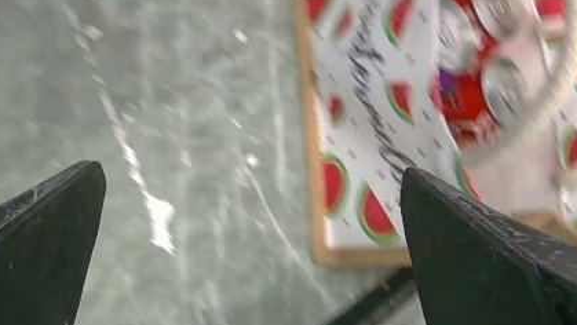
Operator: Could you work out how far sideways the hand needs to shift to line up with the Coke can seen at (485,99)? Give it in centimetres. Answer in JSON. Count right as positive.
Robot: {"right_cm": 15.4}
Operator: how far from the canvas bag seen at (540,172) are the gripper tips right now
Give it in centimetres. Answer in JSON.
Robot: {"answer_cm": 32.0}
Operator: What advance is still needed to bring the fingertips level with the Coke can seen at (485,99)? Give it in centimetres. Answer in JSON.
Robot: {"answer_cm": 16.1}
